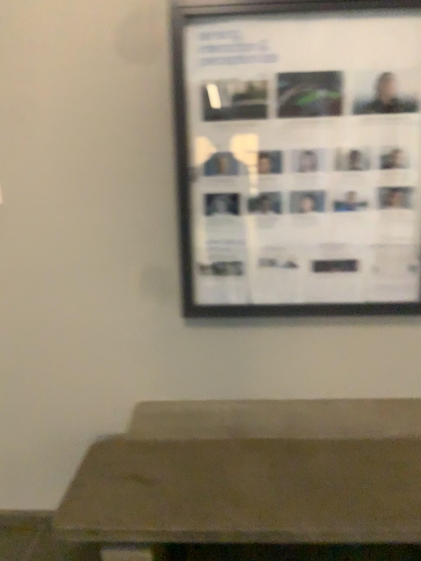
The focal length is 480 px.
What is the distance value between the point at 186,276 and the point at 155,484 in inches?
30.4

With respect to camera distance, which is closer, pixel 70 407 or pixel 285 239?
pixel 285 239

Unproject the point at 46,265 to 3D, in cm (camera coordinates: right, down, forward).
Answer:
(-65, -4, 190)

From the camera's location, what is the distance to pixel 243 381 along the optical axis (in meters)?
1.99

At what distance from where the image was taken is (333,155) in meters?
1.77

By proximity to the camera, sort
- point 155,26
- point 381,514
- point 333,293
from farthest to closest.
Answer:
point 333,293
point 155,26
point 381,514

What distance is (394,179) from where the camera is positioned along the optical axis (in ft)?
5.54

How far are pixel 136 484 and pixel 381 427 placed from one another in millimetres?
999

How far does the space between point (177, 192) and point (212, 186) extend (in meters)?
0.14

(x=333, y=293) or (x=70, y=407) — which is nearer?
(x=333, y=293)

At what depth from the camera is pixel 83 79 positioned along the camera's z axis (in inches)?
68.1

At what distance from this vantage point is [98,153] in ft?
5.88

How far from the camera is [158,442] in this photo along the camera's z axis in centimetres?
198

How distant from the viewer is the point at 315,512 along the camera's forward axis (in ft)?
5.06

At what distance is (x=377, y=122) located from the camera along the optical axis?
1.70 m

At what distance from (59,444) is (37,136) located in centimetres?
131

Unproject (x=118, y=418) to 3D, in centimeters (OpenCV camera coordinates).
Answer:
(-39, 62, 205)

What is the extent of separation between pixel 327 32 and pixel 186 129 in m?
0.58

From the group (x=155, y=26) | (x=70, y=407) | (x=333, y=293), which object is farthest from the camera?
(x=70, y=407)

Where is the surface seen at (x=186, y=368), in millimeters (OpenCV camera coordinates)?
(-97, 392, 1989)

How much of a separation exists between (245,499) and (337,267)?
0.89 meters

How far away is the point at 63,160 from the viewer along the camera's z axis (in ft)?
5.91

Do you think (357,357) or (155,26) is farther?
(357,357)
